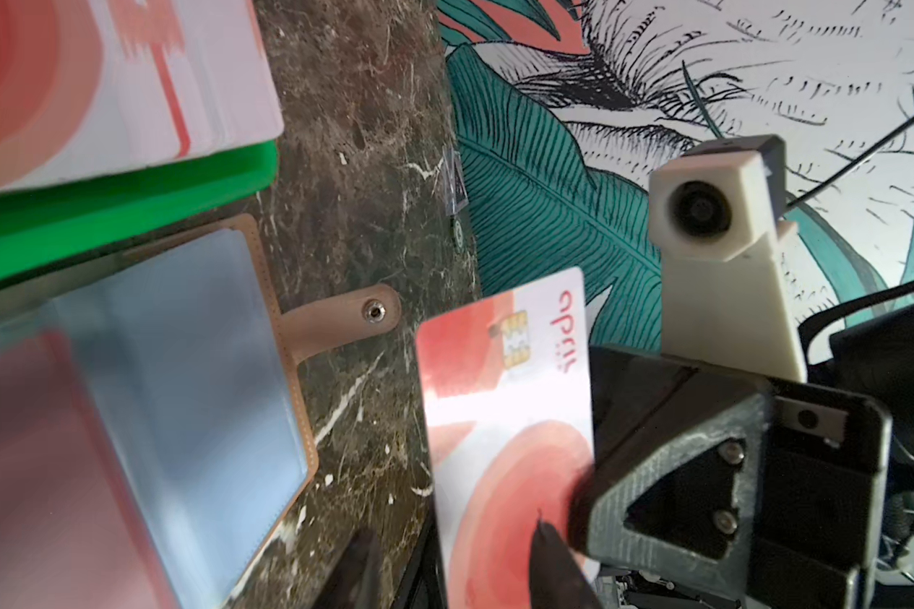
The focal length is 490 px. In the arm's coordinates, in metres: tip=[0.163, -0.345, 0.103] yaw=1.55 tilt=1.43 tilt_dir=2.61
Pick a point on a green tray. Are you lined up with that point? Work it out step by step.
Green tray: pixel (71, 212)
Spot straight below the gripper: (450, 549)
Offset right in the picture ~ -0.059 m
Offset up in the picture ~ 0.045 m
Picture right, in the arm's axes = (cos(yaw), sin(yaw)) = (cos(1.55), sin(1.55)) = (0.021, 1.000)
Picture up, in the arm's axes = (-sin(yaw), cos(yaw)) = (-1.000, 0.021)
Move = offset right * picture right + offset up * picture up = -0.059 * (0.021, 1.000) + 0.045 * (-1.000, 0.021) = (-0.046, -0.058) m
Target = tip + move = (0.163, -0.345) + (-0.046, -0.058) = (0.117, -0.403) m
Length of the move = sqrt((-0.046)**2 + (-0.058)**2) = 0.074 m
Lined up (within 0.02 m)? 0.074 >= 0.02, so no
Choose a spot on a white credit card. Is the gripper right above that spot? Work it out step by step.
White credit card: pixel (501, 454)
Spot straight below the gripper: (450, 549)
Offset right in the picture ~ 0.001 m
Offset up in the picture ~ 0.016 m
Picture right, in the arm's axes = (cos(yaw), sin(yaw)) = (cos(1.55), sin(1.55)) = (0.021, 1.000)
Picture up, in the arm's axes = (-sin(yaw), cos(yaw)) = (-1.000, 0.021)
Move = offset right * picture right + offset up * picture up = 0.001 * (0.021, 1.000) + 0.016 * (-1.000, 0.021) = (-0.016, 0.001) m
Target = tip + move = (0.163, -0.345) + (-0.016, 0.001) = (0.147, -0.344) m
Length of the move = sqrt((-0.016)**2 + 0.001**2) = 0.016 m
Lined up (within 0.02 m)? 0.016 < 0.02, so yes
